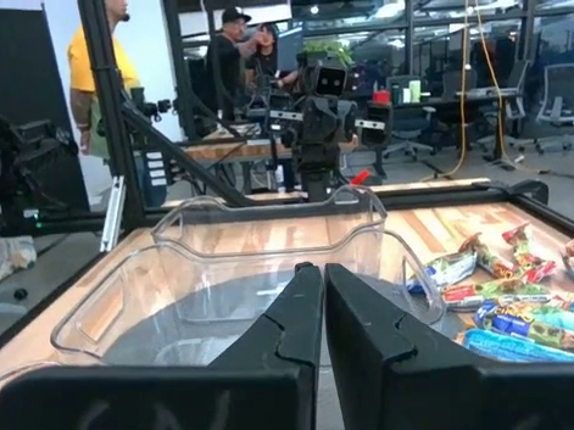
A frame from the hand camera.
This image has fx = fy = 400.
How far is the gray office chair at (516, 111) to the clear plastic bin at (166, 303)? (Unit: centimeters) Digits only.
543.2
